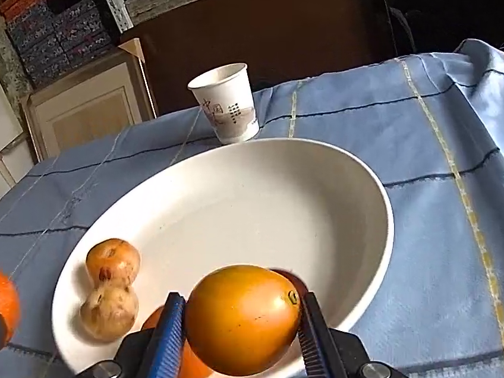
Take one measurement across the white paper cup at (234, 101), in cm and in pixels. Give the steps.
Actual size ≈ 6.0 cm
Opposite edges: (203, 113), (252, 96)
Apparent size = √((252 − 203)² + (113 − 96)²) = 52 px
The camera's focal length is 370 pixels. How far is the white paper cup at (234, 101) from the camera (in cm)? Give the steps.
Depth = focal length × actual size ÷ apparent size = 370 × 6.0 ÷ 52 = 42.7 cm
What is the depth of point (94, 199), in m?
0.451
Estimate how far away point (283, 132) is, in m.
0.419
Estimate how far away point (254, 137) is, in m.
0.440
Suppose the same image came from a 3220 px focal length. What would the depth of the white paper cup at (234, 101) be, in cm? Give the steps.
Depth = focal length × actual size ÷ apparent size = 3220 × 6.0 ÷ 52 = 371.5 cm
